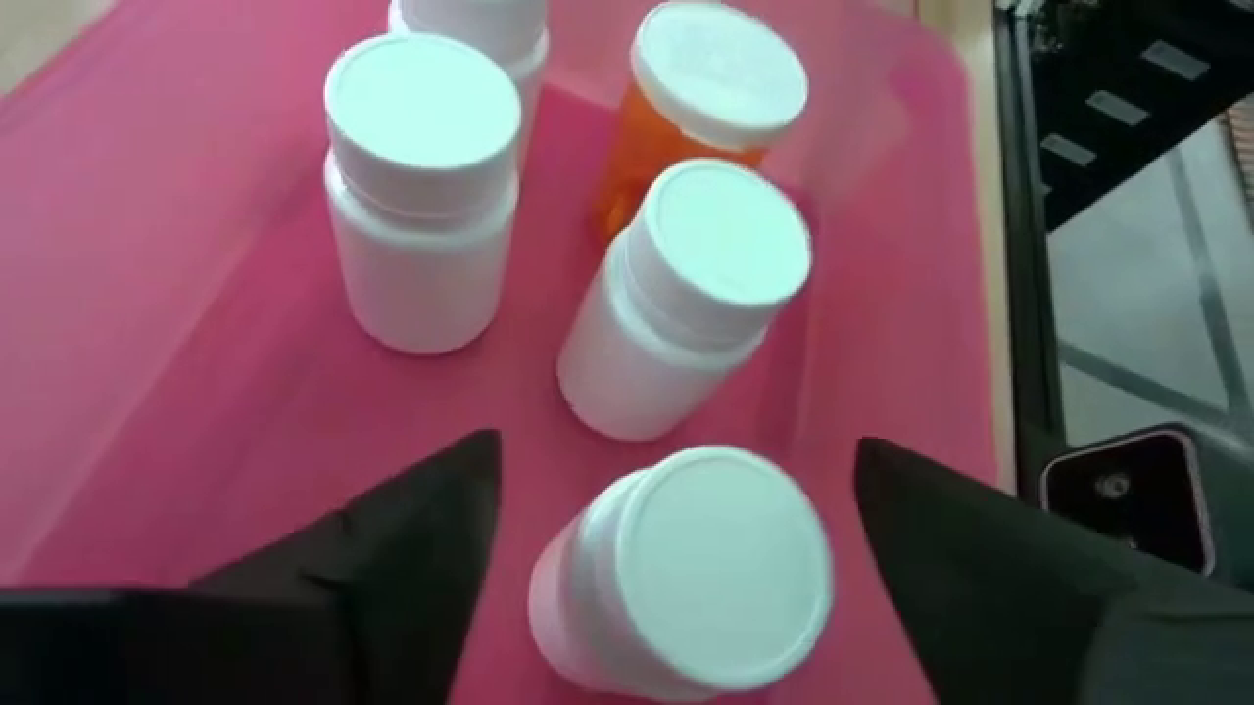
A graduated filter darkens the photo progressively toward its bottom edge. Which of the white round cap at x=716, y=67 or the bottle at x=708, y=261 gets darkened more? The bottle
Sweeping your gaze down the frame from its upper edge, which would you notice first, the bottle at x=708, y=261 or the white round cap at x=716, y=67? The white round cap
